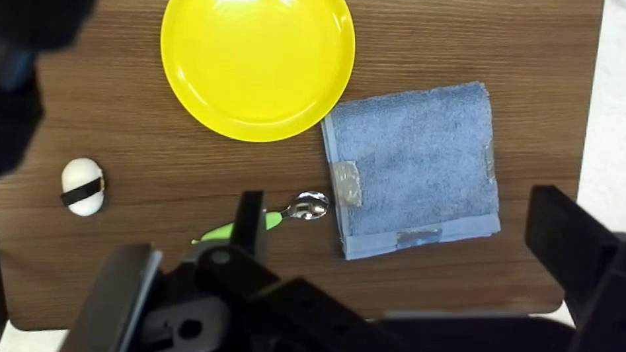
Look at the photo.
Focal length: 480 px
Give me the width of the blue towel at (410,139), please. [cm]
17.4 centimeters

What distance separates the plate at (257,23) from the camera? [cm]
48.0 centimeters

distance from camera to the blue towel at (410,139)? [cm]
50.8 centimeters

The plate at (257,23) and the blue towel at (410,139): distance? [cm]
19.6 centimeters

